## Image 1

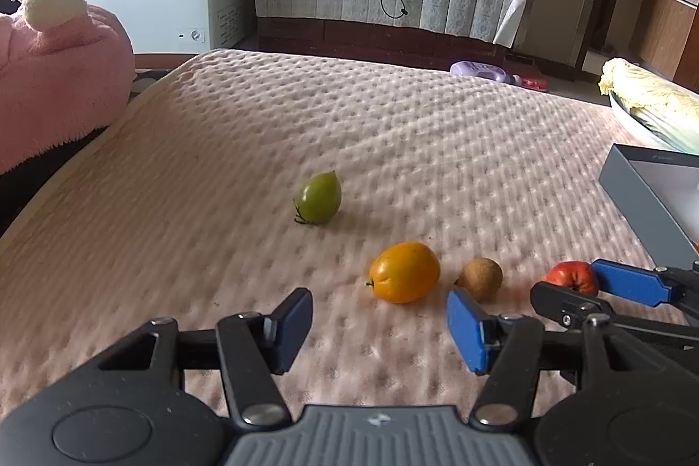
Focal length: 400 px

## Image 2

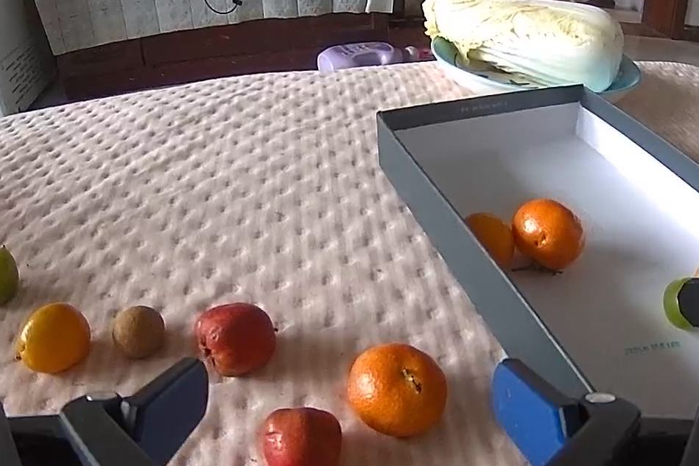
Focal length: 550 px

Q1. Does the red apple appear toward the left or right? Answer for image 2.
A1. left

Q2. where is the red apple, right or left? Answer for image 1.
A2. right

